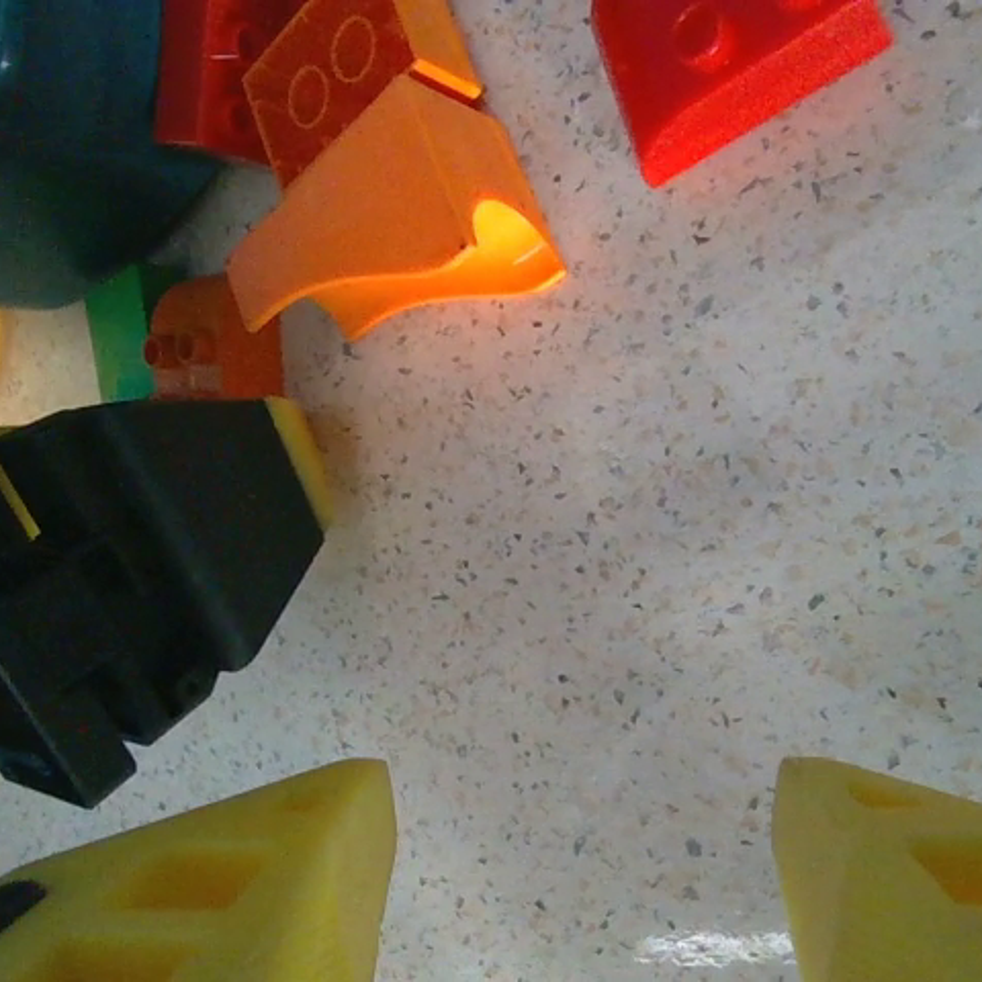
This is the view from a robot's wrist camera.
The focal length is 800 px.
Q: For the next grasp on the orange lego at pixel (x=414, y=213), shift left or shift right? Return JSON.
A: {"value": "left"}
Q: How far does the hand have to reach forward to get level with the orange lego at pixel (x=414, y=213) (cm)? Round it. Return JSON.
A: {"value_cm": 9}
